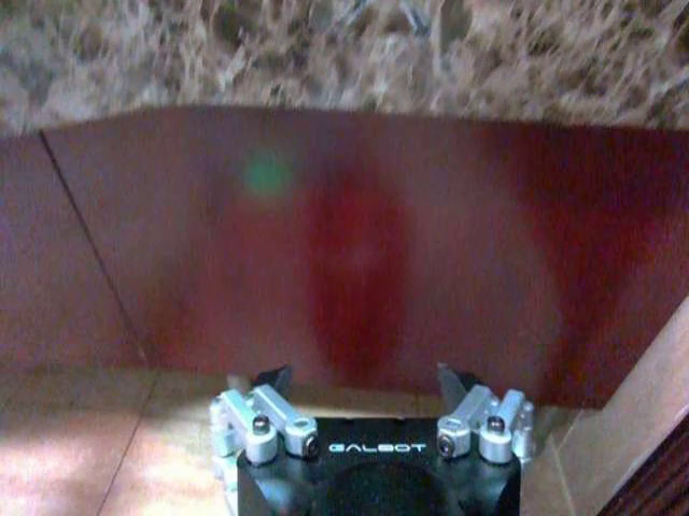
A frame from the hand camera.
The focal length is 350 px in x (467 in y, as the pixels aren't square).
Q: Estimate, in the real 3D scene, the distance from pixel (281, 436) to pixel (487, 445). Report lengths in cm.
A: approx. 7.3 cm
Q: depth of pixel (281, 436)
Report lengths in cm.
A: approx. 12.9 cm
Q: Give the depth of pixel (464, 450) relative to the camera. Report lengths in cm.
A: approx. 12.3 cm
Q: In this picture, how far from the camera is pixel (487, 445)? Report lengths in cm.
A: approx. 12.1 cm
